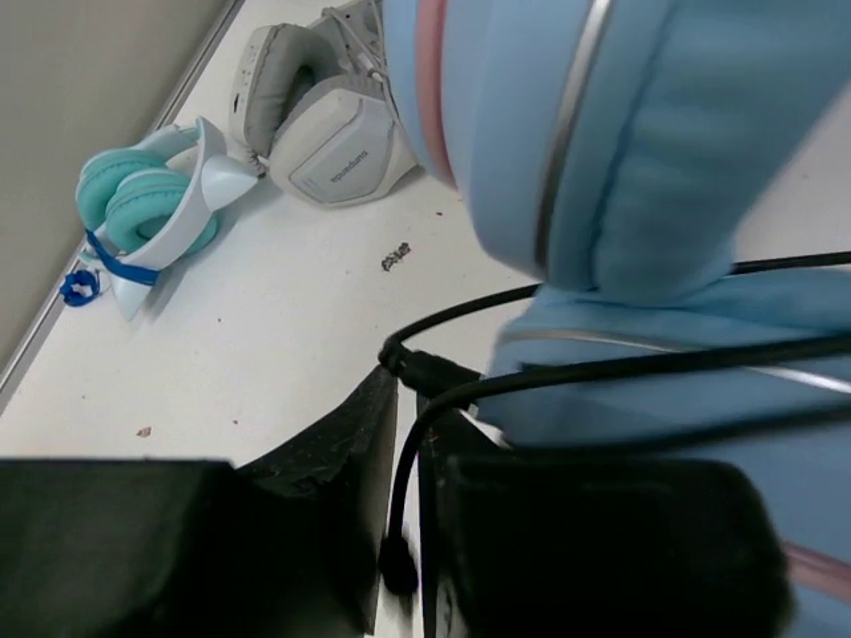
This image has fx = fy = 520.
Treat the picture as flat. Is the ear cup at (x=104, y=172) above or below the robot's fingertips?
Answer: above
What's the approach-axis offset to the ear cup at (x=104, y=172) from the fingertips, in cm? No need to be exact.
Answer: 29 cm
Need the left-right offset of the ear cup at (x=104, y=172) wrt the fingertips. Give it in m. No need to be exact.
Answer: left 0.27 m
